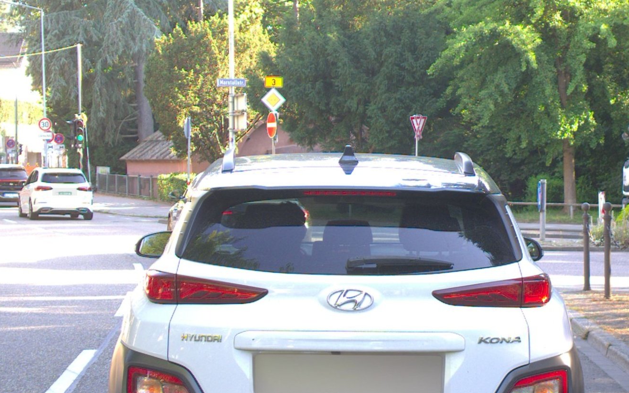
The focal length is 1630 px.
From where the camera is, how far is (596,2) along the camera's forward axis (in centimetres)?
4946

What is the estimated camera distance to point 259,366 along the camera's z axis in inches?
215

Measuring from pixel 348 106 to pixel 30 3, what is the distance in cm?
2502

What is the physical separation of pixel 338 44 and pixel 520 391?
4651 centimetres

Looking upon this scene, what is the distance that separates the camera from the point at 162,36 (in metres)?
73.2

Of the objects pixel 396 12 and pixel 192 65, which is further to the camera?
pixel 192 65

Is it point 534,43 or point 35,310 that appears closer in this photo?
point 35,310

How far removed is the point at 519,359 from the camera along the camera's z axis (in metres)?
5.54

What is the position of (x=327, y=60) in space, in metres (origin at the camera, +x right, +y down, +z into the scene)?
(0.41, -4.30, 51.69)

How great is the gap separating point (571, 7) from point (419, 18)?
4704mm

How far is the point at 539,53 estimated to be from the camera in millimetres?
46663

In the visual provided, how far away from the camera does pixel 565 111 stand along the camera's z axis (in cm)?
4894

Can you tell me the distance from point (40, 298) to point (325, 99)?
34.6m

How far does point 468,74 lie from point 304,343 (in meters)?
49.4

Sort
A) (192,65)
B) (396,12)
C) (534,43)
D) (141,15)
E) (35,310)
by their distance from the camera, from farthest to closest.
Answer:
(141,15), (192,65), (396,12), (534,43), (35,310)

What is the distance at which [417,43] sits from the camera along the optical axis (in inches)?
1981

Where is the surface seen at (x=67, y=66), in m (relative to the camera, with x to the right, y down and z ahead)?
(-11.33, -5.94, 75.20)

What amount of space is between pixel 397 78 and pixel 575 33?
5.71m

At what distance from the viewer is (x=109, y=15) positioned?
77456mm

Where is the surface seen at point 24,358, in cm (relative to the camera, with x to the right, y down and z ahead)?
(-222, 124, 1259)

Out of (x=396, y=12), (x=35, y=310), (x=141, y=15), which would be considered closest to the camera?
(x=35, y=310)

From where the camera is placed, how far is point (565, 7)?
161 ft

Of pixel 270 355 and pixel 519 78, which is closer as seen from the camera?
pixel 270 355
